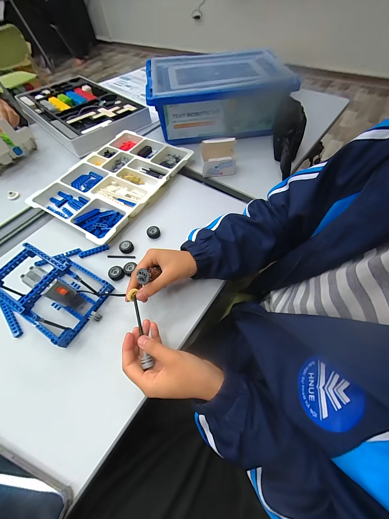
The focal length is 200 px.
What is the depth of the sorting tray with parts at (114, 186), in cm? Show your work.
Edges: (27, 202), (191, 152)
True size ≈ 46.7 cm
Apparent size = √((191 − 27)² + (202 − 152)²) = 171 px
Depth = focal length × true size ÷ apparent size = 200 × 46.7 ÷ 171 = 54.6 cm
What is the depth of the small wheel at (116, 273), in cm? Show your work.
Edges: (107, 273), (124, 273)
True size ≈ 3.4 cm
Apparent size = 124 − 107 = 17 px
Depth = focal length × true size ÷ apparent size = 200 × 3.4 ÷ 17 = 40.0 cm
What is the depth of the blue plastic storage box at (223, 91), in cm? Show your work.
Edges: (145, 101), (299, 89)
True size ≈ 48.9 cm
Apparent size = √((299 − 145)² + (101 − 89)²) = 154 px
Depth = focal length × true size ÷ apparent size = 200 × 48.9 ÷ 154 = 63.5 cm
